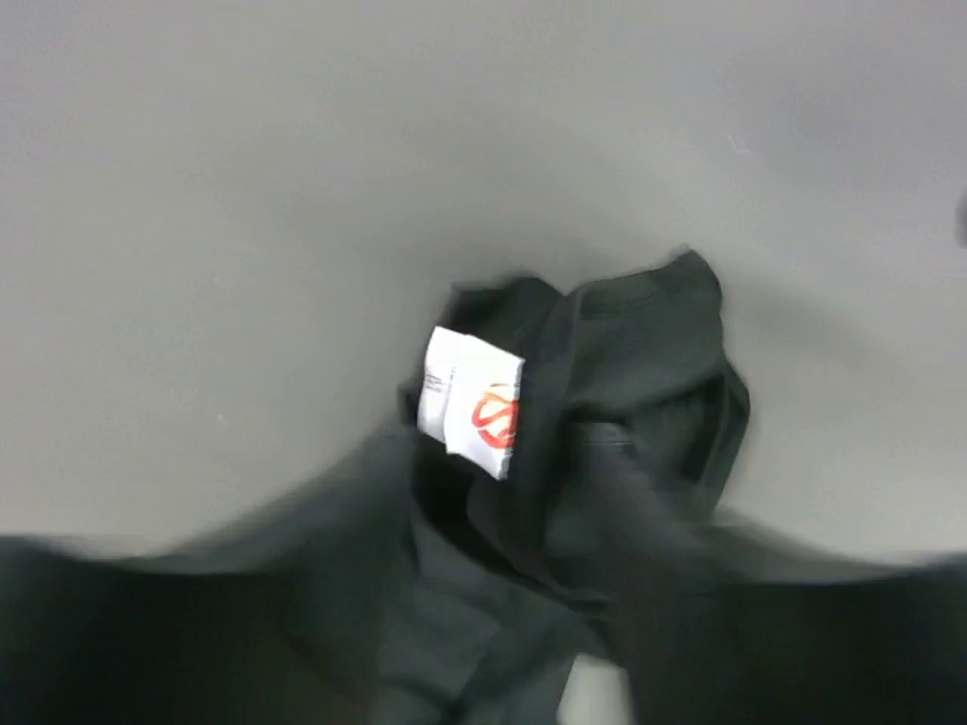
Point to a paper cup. I can't answer that: there isn't a paper cup in the photo.
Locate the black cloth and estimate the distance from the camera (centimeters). (635, 378), 26.0 centimetres
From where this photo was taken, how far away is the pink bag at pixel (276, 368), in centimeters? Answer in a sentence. I don't see the pink bag anywhere in the frame.
